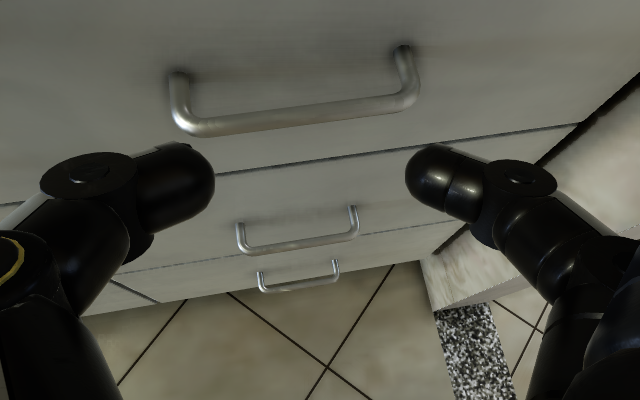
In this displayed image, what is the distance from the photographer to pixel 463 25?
0.233 m

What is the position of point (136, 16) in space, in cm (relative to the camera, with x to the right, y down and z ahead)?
(-7.8, -7.8, 18.9)

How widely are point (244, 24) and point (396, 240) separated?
501mm

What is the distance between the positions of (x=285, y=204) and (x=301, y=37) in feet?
0.765

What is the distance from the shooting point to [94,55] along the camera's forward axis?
20.6 cm

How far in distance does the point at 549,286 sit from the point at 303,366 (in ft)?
2.686

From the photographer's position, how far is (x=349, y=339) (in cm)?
88.8

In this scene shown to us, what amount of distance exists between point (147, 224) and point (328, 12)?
0.434 ft

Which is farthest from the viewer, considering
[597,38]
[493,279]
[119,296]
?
[119,296]

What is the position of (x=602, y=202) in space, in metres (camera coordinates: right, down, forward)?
(0.251, 0.002, 0.395)

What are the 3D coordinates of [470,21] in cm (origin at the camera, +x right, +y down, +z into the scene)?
(7.8, -9.2, 23.1)

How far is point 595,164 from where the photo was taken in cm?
39.7

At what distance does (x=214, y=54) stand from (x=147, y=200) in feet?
0.379

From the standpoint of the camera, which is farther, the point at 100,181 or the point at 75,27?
the point at 75,27

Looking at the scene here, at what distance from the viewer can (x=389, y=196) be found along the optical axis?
468 millimetres

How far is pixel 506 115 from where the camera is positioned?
339 mm

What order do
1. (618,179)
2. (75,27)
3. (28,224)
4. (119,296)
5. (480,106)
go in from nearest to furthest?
1. (28,224)
2. (75,27)
3. (480,106)
4. (618,179)
5. (119,296)

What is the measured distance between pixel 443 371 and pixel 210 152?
746 mm

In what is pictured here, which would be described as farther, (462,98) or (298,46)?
(462,98)

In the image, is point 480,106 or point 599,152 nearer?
point 480,106

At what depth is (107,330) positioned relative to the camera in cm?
87.5

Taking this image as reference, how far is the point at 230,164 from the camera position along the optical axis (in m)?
0.334

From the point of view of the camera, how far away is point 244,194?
393mm
